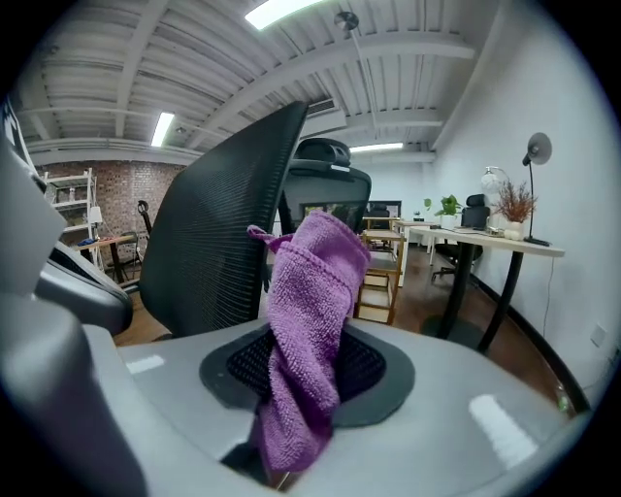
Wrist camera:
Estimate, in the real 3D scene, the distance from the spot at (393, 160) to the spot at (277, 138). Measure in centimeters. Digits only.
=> 441.0
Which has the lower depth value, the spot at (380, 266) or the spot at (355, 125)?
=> spot at (380, 266)
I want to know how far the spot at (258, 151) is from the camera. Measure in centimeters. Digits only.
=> 15.2
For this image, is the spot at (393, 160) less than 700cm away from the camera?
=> Yes.
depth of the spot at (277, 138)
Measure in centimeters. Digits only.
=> 14.1
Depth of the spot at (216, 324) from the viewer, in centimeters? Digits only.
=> 12.0
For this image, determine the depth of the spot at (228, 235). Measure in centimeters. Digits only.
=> 13.7
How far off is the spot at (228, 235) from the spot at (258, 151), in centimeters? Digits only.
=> 10.4
